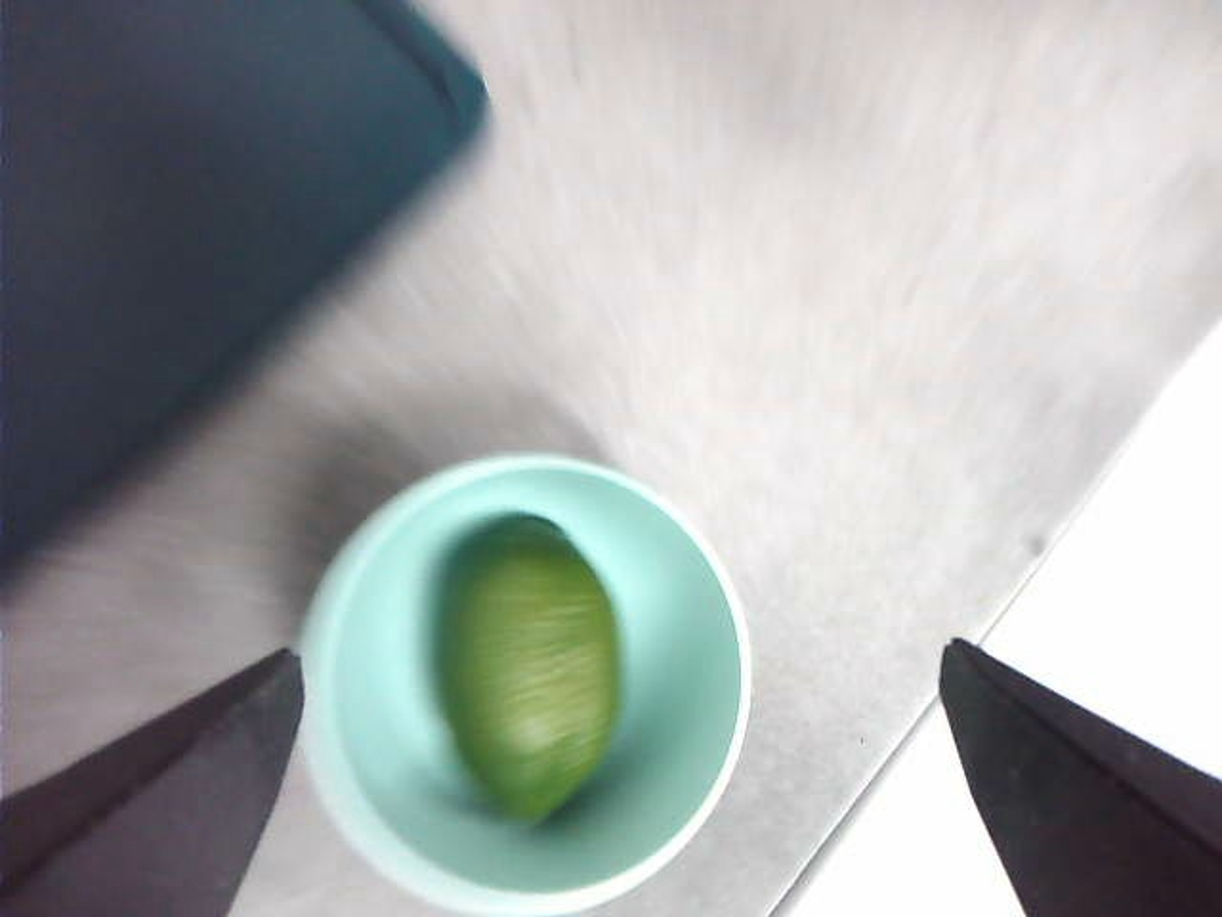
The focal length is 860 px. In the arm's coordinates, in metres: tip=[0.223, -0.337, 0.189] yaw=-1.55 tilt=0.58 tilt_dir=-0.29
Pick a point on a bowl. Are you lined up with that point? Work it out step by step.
Bowl: at (676, 730)
Going straight down, the gripper lands at: (542, 648)
Offset right in the image ~ 0.041 m
Offset up in the image ~ -0.025 m
Image right, in the arm's axes = (cos(yaw), sin(yaw)) = (cos(-1.55), sin(-1.55)) = (0.021, -1.000)
Image up, in the arm's axes = (-sin(yaw), cos(yaw)) = (1.000, 0.021)
Move = offset right * image right + offset up * image up = 0.041 * (0.021, -1.000) + (-0.025) * (1.000, 0.021) = (-0.024, -0.042) m
Target = tip + move = (0.223, -0.337) + (-0.024, -0.042) = (0.199, -0.379) m
Distance to move = sqrt((-0.024)**2 + (-0.042)**2) = 0.048 m
Lined up (within 0.02 m)? 0.048 >= 0.02, so no
